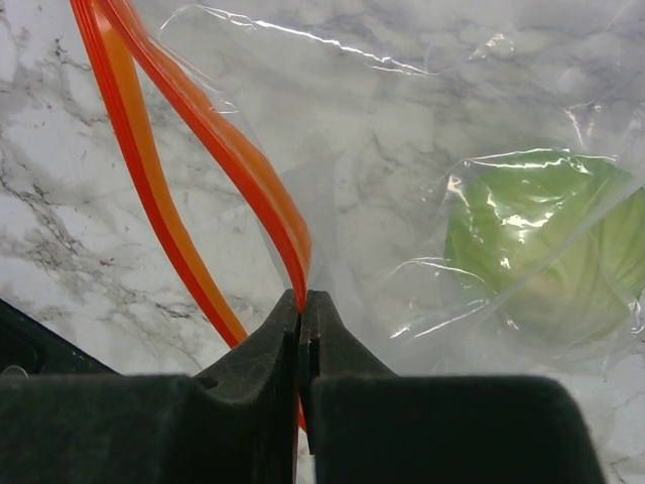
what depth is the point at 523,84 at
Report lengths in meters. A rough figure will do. Approx. 0.27 m
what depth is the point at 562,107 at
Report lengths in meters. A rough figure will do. Approx. 0.26 m
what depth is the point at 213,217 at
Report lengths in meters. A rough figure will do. Approx. 0.32 m
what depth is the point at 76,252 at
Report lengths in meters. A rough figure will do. Approx. 0.35 m
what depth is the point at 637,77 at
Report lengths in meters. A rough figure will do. Approx. 0.25 m
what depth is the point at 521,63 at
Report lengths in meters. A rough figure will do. Approx. 0.27 m
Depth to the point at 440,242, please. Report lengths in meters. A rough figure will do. Approx. 0.28 m
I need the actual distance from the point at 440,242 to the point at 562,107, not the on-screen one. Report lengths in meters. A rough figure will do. Approx. 0.11 m
